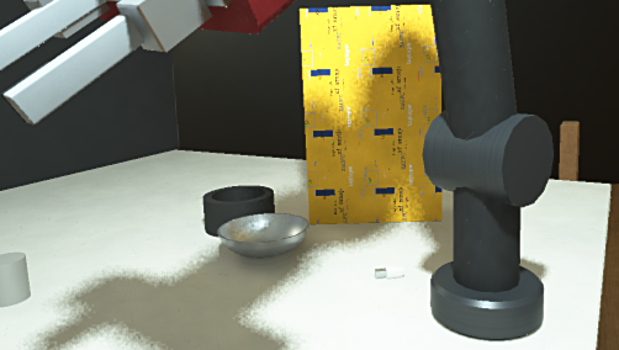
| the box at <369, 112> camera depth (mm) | 721 |
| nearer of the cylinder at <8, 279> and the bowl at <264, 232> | cylinder |
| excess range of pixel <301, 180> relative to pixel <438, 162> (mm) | 579 |
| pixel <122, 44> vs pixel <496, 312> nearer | pixel <122, 44> |
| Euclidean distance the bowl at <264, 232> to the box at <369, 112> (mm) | 216 |
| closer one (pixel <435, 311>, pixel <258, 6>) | pixel <258, 6> |
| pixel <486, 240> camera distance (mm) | 443 |
